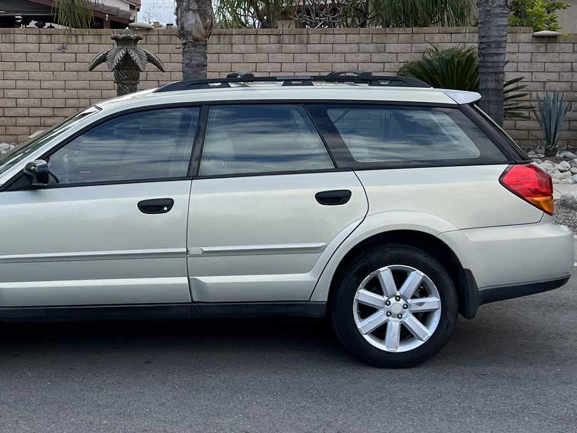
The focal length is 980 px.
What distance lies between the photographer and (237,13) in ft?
58.6

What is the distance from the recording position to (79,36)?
1432 centimetres

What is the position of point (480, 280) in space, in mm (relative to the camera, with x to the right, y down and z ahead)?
(1043, 347, 5606)

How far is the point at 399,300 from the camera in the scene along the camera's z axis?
553cm

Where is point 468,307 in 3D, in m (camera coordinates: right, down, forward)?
(0.98, 0.50, 5.65)

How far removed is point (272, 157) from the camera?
5.56 meters

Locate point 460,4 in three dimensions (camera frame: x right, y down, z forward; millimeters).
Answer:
(2997, -3736, 17637)

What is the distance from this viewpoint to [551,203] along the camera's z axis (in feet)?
19.3

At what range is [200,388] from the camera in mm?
5237

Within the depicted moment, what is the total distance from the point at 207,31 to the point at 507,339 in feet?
17.5

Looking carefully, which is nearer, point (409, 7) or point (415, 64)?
point (415, 64)

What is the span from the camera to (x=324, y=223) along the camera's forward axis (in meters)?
5.42

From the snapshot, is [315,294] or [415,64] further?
[415,64]

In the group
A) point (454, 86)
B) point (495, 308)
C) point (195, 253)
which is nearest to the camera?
point (195, 253)

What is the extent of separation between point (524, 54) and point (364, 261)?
995cm

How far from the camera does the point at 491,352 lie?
606 centimetres

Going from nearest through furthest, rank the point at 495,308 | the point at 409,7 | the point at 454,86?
the point at 495,308, the point at 454,86, the point at 409,7

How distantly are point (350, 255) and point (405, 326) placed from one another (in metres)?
0.49

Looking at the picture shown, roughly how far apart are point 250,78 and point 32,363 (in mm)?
2151

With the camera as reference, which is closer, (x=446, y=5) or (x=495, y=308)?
(x=495, y=308)

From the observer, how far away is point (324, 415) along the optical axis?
16.1 feet

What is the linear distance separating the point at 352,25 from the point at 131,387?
577 inches

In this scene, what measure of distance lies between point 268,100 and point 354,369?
1594 mm
